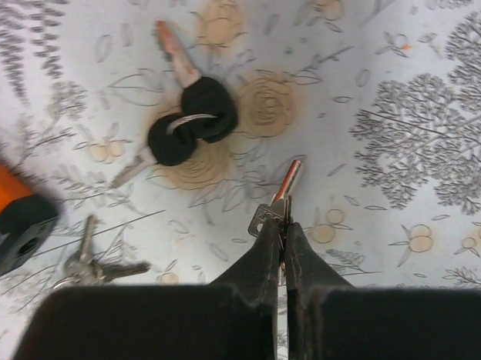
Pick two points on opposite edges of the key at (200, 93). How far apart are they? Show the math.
Actual size ≈ 5.5 cm
Endpoints: (165, 22), (223, 138)
Size in pixels = √((223 − 165)² + (138 − 22)²) = 130 px
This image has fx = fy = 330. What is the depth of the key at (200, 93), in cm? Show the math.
Depth = focal length × actual size / size in pixels = 330 × 5.5 / 130 = 14.0 cm
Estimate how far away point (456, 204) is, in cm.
15.4
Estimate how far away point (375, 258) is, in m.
0.17
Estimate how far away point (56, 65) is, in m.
0.15
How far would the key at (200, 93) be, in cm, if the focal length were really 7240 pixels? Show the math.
Depth = focal length × actual size / size in pixels = 7240 × 5.5 / 130 = 306.3 cm
